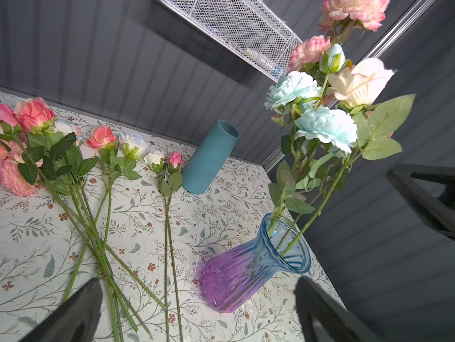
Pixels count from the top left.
Operator: Answer right or left: which side of the pink ruffled bloom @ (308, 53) is the gripper on in the image?
Robot: left
Operator: As pictured, is the vase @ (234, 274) to the left or the right of the gripper fingers?
Robot: right
Operator: Which vertical direction in the frame gets the pink ruffled bloom over to the vase?
Robot: down
Operator: Determine whether a 10 centimetres forward translation of the gripper leaves the fingertips short of the point level with the vase. Answer yes or no.
Robot: yes
